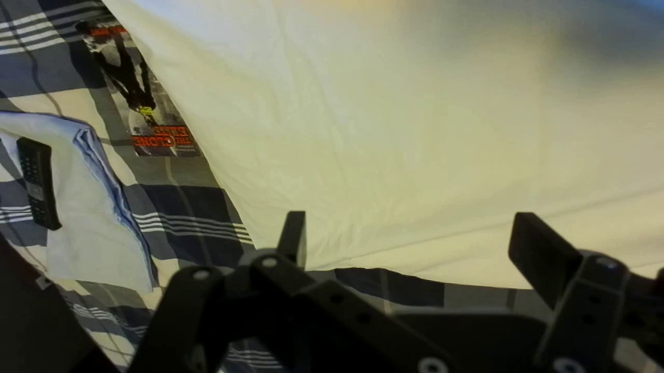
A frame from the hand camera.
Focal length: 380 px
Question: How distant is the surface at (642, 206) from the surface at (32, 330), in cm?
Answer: 262.4 cm

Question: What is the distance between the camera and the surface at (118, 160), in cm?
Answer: 58.1 cm

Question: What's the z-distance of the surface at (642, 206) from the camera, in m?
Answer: 0.296 m

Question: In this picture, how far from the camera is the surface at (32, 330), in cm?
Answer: 201.6 cm

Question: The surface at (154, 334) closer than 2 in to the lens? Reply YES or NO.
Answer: NO

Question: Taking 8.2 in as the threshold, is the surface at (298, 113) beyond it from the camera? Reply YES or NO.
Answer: YES

